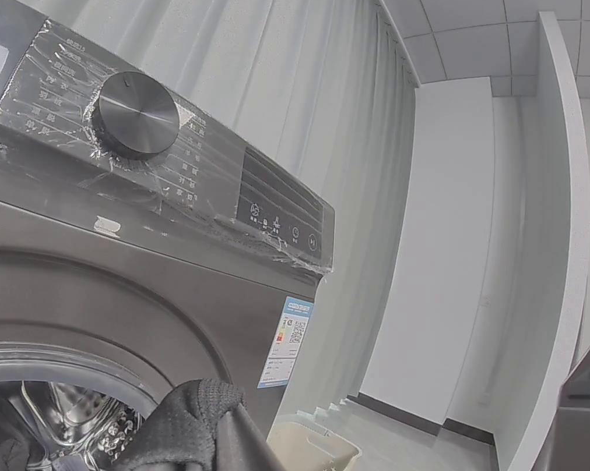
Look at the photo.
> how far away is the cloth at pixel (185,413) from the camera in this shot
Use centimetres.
6.7 centimetres
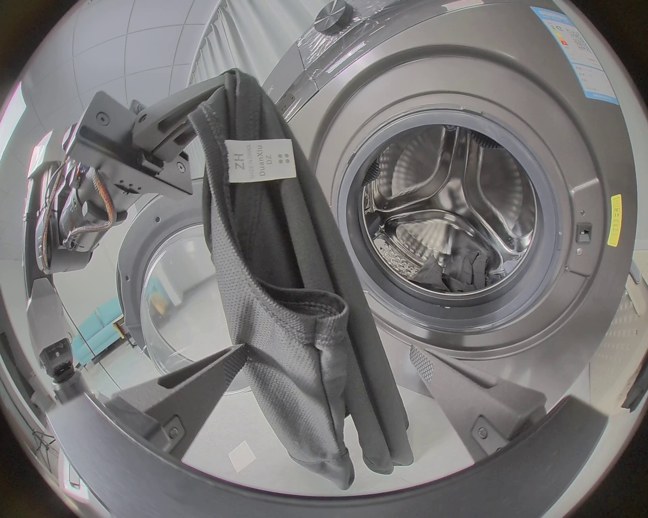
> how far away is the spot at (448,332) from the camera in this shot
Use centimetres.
25.2 centimetres
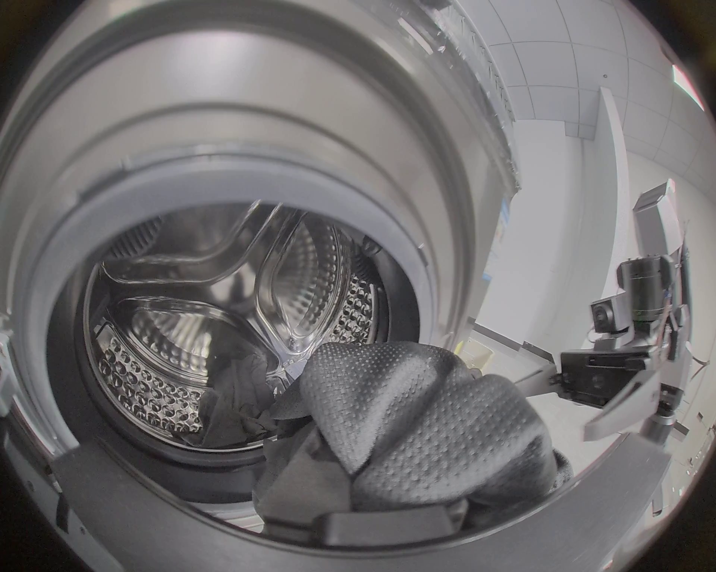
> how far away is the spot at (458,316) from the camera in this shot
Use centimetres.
22.1 centimetres
